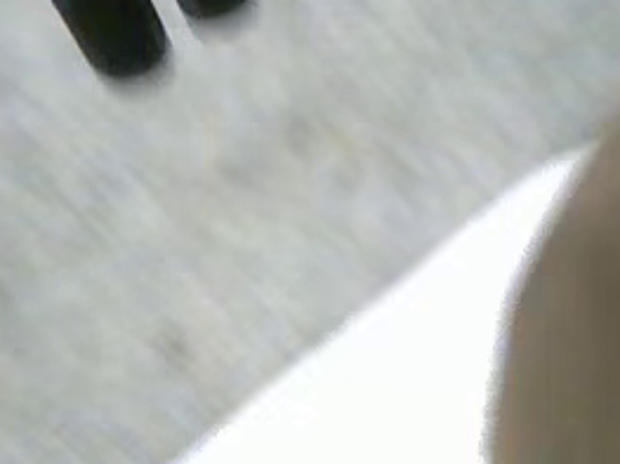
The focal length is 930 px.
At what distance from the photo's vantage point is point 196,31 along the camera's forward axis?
0.739 metres

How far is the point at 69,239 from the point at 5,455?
14.9cm

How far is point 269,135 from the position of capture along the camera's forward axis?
76.3cm

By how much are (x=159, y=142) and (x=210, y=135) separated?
4.2 cm

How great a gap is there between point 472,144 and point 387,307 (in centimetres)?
20.5

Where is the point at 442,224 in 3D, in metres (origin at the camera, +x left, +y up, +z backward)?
(-0.122, 0.007, -0.846)

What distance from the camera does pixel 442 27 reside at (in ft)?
2.854

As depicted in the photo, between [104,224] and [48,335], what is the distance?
0.283 feet

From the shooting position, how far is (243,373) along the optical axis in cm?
73.1

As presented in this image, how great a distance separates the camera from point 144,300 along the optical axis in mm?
697

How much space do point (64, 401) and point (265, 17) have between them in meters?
0.336

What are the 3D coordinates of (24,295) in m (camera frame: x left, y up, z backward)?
(0.187, -0.043, -0.657)

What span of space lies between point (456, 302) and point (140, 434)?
246 mm

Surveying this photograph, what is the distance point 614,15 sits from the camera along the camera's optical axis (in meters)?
1.006

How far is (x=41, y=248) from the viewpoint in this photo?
665mm

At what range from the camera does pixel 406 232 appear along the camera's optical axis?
2.706 ft

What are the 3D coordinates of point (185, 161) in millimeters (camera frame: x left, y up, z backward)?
(91, 53, -724)

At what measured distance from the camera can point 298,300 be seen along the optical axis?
0.762 meters
